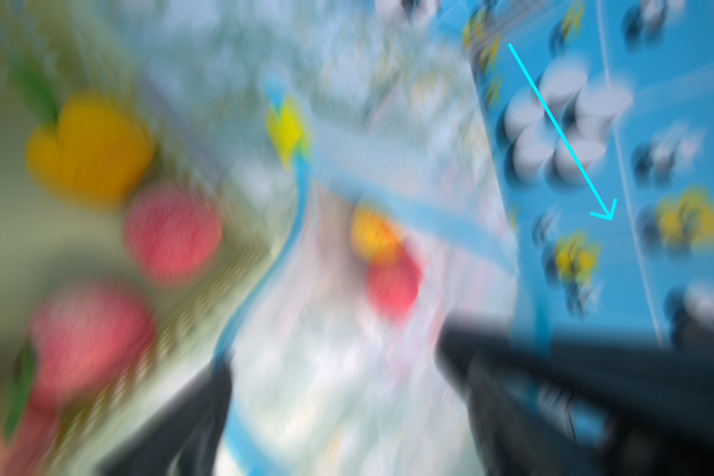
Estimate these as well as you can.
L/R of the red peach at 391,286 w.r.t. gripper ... right
